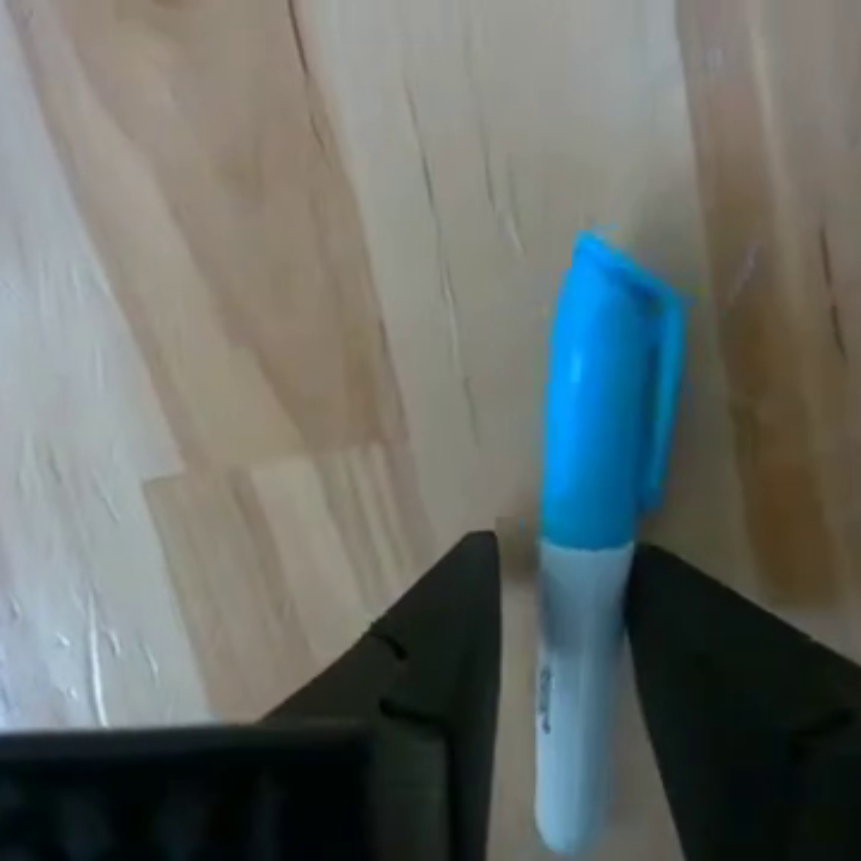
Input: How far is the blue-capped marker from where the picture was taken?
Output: approx. 3.7in
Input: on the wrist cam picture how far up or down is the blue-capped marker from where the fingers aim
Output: up: 1.4in
